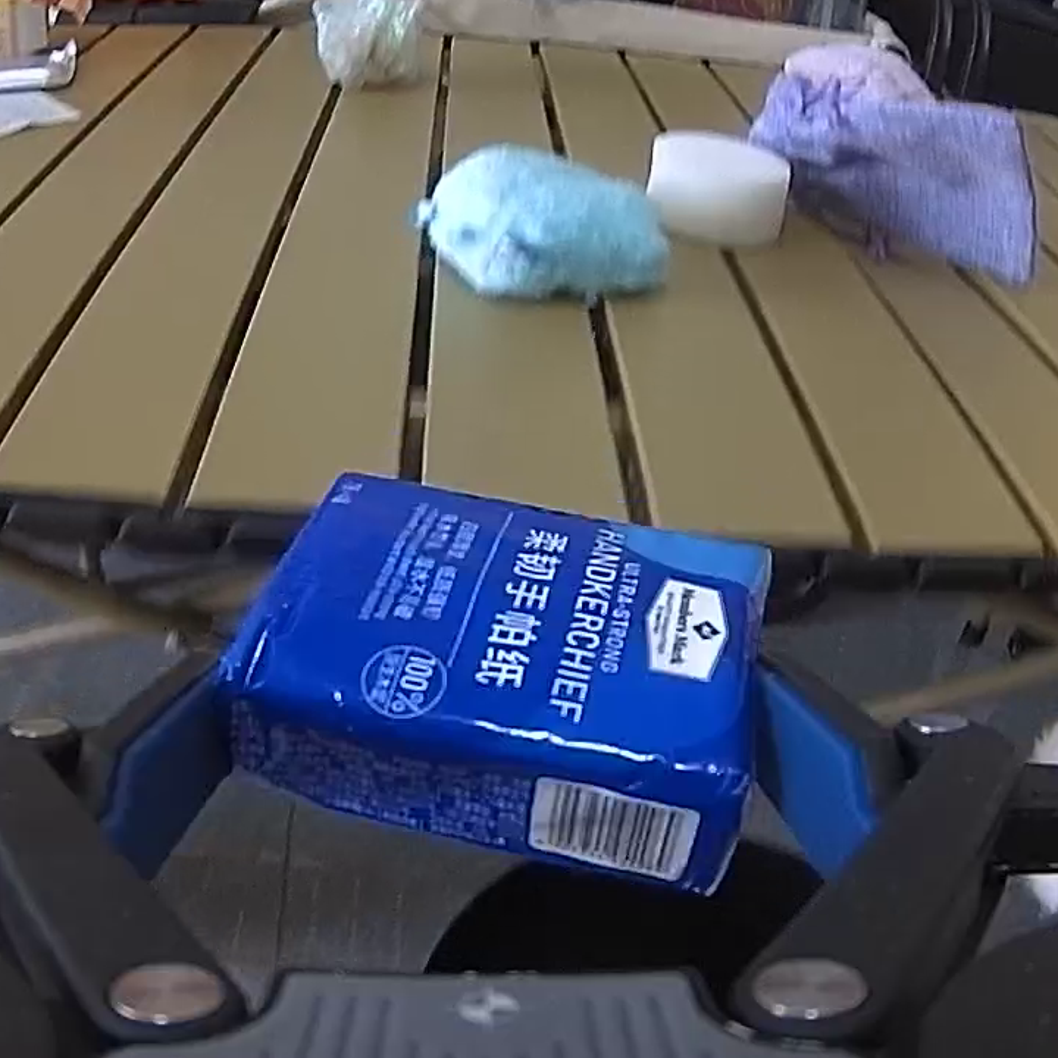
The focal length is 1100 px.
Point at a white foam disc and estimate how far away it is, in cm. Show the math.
Location: (717, 182)
Edges: (646, 176), (786, 203)
Size in the image = √((786 − 646)² + (203 − 176)²) = 143 px
True size ≈ 5.9 cm
Depth = focal length × true size ÷ size in the image = 1100 × 5.9 ÷ 143 = 45.4 cm
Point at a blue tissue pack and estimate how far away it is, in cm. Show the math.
Location: (500, 672)
Edges: (238, 628), (753, 728)
Size in the image = √((753 − 238)² + (728 − 628)²) = 525 px
True size ≈ 6.8 cm
Depth = focal length × true size ÷ size in the image = 1100 × 6.8 ÷ 525 = 14.2 cm
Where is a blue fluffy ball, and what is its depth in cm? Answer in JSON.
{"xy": [542, 222], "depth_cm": 36.5}
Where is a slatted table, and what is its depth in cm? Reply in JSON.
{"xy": [58, 334], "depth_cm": 34.4}
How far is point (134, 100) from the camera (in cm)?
56.7
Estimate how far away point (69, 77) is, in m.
0.591
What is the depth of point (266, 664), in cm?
13.6
